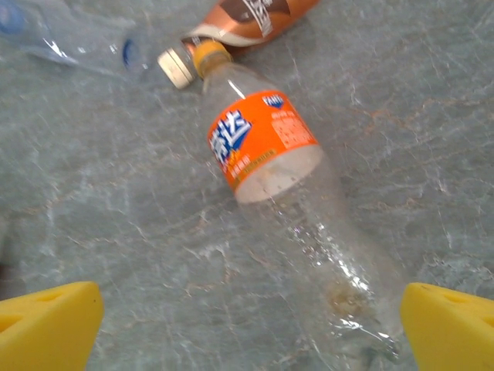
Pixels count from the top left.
Q1. to get to the orange label at (261, 127), which way does the gripper go and how far on each axis
A1. 0.3 inches right, then 0.8 inches up, then 4.7 inches forward

Q2. to get to the brown bottle at (242, 25), which way does the gripper go and how far on each axis
A2. 0.3 inches left, then 3.2 inches up, then 8.8 inches forward

